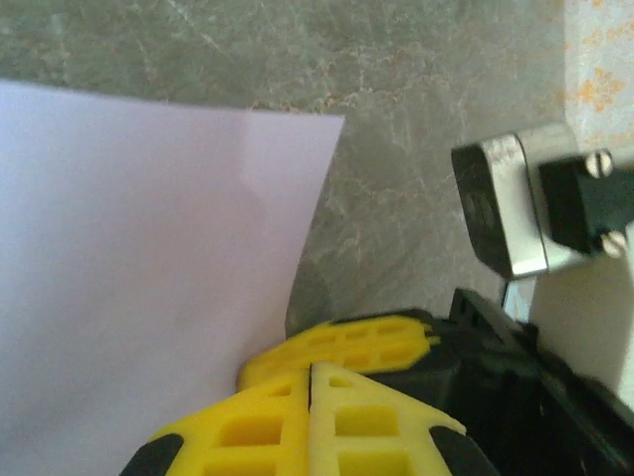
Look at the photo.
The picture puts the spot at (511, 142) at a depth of 4 inches.
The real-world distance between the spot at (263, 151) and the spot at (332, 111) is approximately 2 inches.
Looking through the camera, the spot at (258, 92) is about 5 inches away.
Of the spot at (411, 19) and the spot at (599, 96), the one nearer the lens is the spot at (411, 19).
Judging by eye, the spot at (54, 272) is 4 inches from the camera.
